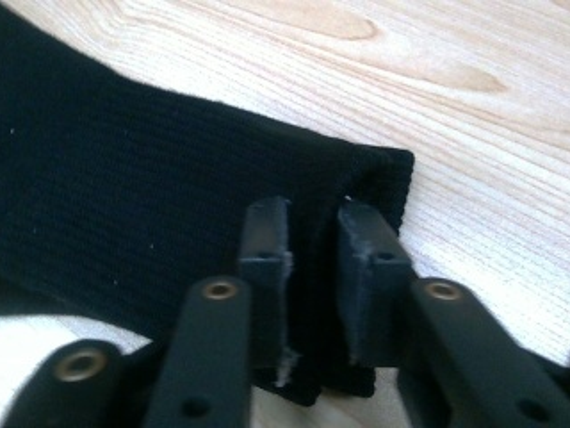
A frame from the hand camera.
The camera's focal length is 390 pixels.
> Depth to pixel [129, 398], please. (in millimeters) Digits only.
58
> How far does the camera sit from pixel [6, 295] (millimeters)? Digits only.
96
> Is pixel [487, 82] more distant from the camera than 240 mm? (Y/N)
N
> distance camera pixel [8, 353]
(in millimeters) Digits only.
108
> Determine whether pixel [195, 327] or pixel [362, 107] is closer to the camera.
pixel [195, 327]
